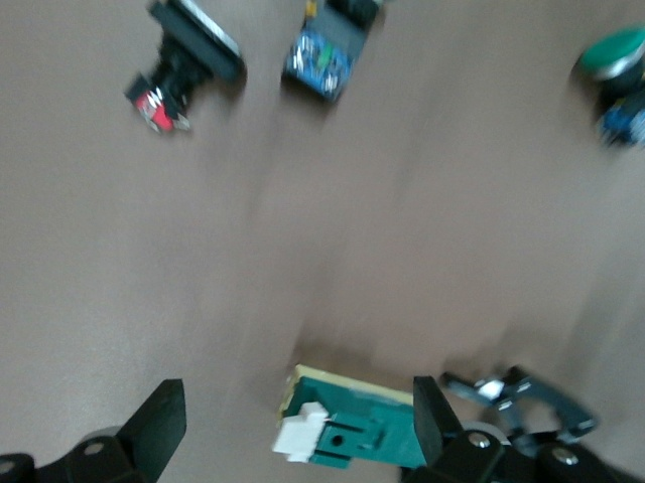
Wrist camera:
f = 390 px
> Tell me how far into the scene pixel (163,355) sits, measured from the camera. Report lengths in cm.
26.2 cm
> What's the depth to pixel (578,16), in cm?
27.5 cm
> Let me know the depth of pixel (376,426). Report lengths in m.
0.278 m
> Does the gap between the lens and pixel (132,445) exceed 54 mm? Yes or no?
yes
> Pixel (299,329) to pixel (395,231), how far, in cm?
9.8 cm
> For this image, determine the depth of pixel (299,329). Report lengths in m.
0.280 m
